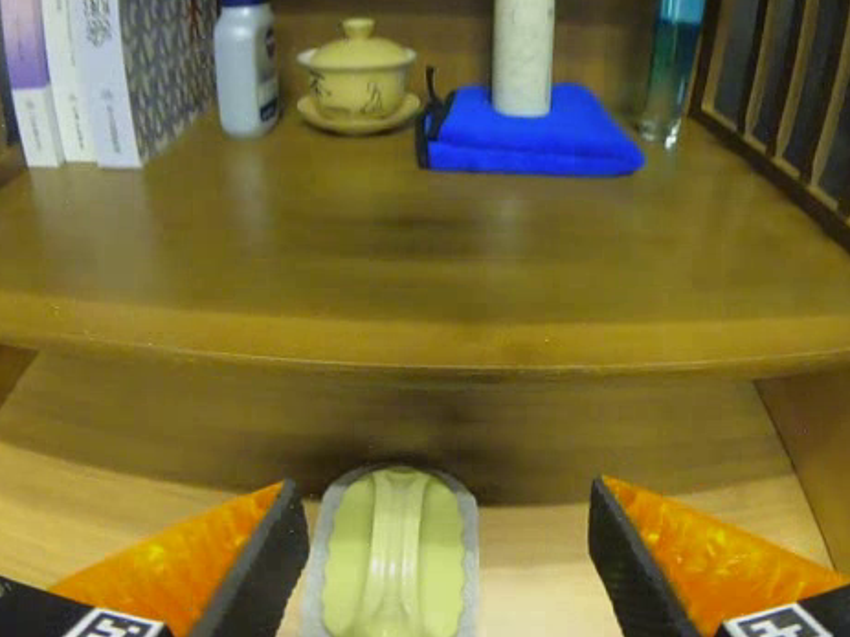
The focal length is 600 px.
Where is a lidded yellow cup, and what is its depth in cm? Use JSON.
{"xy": [358, 74], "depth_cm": 37.1}
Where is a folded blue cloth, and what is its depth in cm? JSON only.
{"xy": [533, 133], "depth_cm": 37.3}
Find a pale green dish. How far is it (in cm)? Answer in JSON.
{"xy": [391, 573], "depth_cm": 20.0}
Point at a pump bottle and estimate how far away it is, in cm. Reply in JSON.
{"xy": [522, 13], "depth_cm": 38.8}
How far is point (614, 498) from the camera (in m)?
0.126
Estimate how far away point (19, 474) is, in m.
0.252
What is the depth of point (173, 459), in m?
0.283
